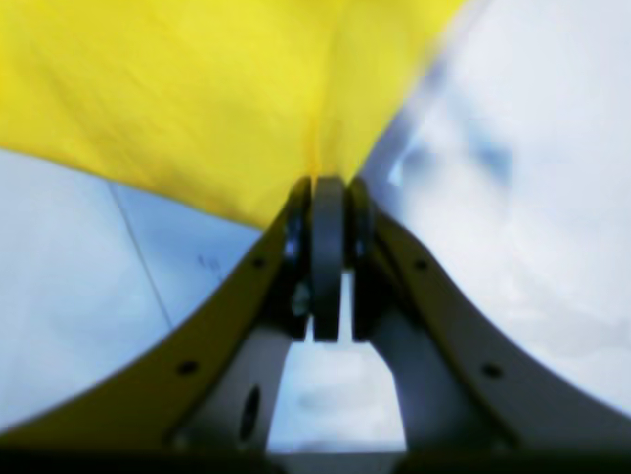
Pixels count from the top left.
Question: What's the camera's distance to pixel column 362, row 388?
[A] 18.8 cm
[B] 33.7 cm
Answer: A

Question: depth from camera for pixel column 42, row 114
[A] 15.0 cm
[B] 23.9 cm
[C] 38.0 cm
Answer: A

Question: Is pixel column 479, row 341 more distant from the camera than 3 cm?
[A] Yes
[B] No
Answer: A

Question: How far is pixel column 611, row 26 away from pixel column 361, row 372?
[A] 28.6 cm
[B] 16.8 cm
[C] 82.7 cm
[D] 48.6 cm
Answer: B

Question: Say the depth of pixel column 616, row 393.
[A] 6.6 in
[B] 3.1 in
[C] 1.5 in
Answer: A

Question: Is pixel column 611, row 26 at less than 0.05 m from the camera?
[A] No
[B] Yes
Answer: A

